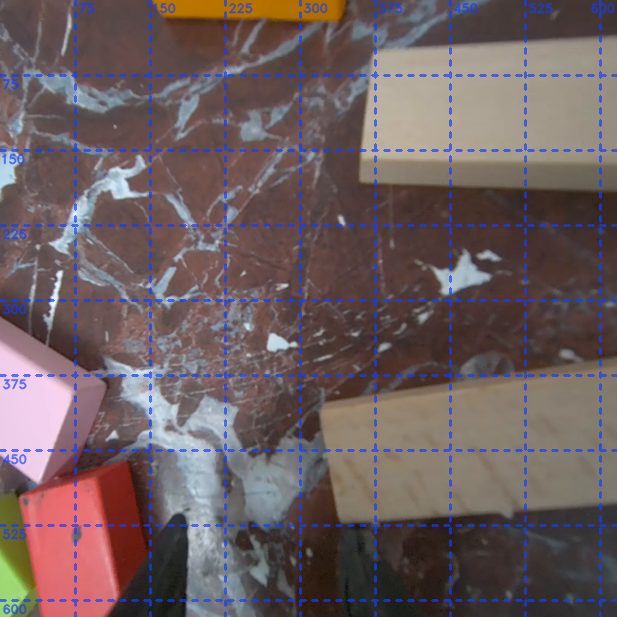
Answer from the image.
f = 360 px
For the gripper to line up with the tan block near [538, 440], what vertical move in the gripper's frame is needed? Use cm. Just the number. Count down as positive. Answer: -3.4
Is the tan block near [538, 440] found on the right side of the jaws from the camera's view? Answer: Yes.
